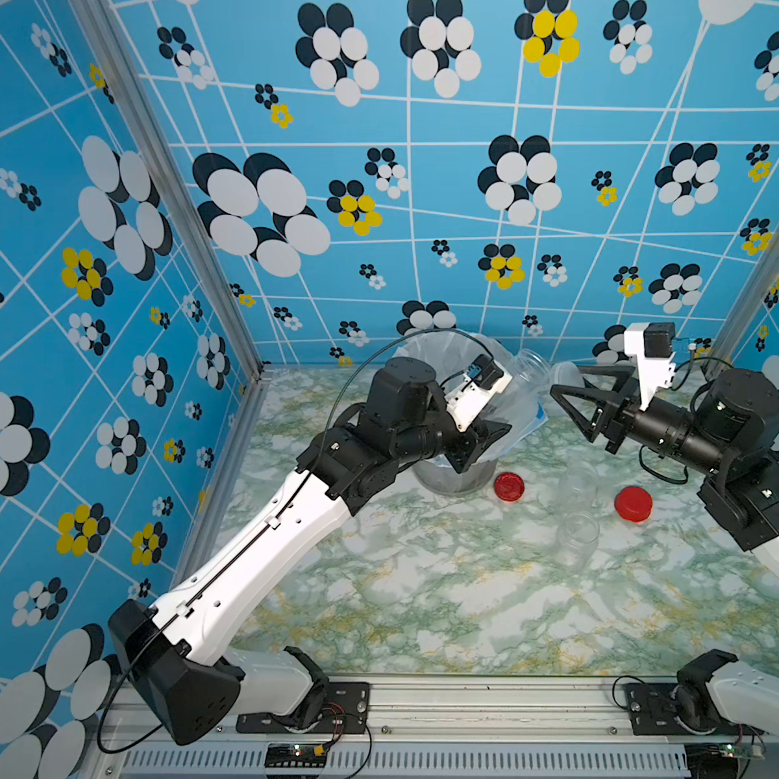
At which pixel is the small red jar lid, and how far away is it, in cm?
(509, 487), 101.1 cm
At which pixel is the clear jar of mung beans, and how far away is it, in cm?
(581, 496), 100.9 cm
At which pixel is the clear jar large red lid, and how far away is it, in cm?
(574, 550), 92.8 cm
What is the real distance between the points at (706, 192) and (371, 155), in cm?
64.1
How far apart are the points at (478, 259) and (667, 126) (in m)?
0.415
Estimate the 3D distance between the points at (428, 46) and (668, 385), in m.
0.648
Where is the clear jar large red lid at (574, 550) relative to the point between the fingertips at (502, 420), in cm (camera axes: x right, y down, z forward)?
16.5, 25.8, 25.2
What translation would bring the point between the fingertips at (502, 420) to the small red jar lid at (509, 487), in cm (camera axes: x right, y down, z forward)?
4.9, 14.9, 33.6
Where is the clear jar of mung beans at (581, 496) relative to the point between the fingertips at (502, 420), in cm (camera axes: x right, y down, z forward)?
20.2, 16.9, 33.3
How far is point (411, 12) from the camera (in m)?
0.719
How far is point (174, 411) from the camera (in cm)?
93.7
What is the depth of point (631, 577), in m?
0.887
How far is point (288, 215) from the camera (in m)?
0.959
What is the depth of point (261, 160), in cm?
87.5
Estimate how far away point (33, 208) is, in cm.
62.0
